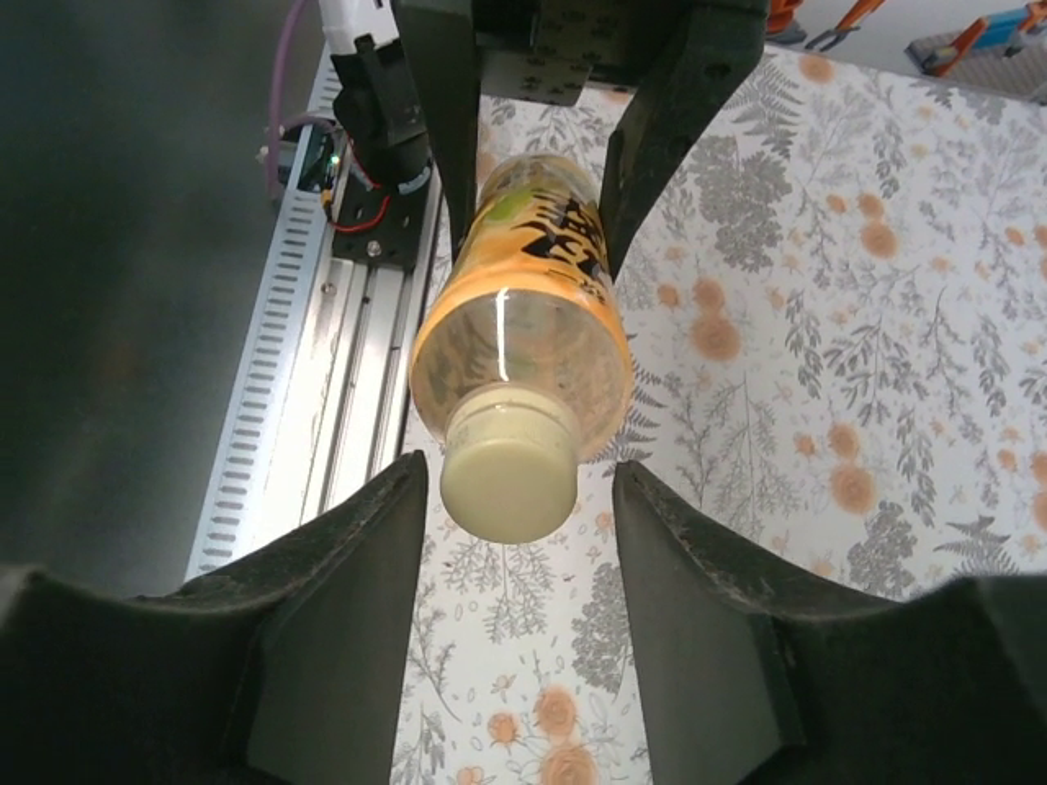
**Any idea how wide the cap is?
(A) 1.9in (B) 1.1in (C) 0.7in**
B

